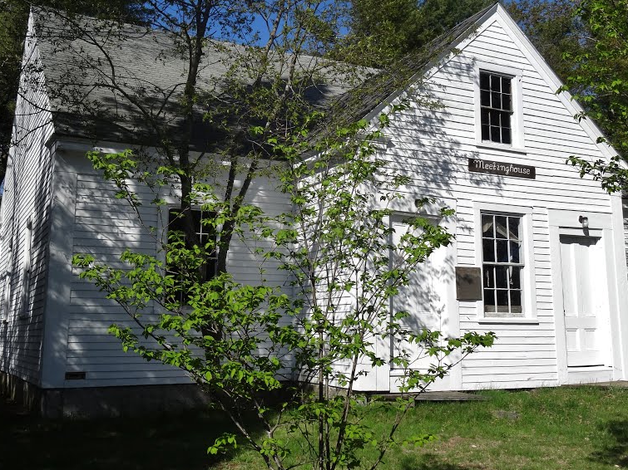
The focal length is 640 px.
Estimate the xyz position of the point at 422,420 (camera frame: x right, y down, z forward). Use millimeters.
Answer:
(1568, 2672, 9327)

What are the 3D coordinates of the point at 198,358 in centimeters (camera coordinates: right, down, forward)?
(-82, 88, 457)

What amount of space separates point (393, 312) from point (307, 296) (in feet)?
4.78

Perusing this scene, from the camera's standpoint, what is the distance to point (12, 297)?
15.1 meters

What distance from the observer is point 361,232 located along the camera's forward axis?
5.12 metres

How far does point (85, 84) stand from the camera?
35.7 ft

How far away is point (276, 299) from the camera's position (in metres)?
4.59

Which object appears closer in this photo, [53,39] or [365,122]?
[365,122]

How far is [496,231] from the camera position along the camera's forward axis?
12085mm

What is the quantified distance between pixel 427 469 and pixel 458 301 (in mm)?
4480

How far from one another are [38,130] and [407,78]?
8.18 m

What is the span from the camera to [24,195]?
1487 cm

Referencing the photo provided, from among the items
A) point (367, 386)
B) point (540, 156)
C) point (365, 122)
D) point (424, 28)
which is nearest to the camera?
point (365, 122)

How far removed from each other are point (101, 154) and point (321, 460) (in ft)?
12.6

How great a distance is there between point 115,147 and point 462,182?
6.33 metres

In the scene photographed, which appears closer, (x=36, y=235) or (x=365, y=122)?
(x=365, y=122)

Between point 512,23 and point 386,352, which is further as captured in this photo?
point 512,23

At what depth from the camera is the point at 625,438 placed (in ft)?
27.7

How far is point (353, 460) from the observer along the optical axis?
4567mm

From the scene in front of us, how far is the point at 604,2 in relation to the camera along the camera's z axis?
687 cm

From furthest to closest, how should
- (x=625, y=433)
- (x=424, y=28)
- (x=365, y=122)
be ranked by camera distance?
(x=424, y=28) > (x=625, y=433) > (x=365, y=122)

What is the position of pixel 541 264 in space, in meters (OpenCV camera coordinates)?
(4.34, 0.56, 12.24)

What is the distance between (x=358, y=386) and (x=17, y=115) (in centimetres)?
1233
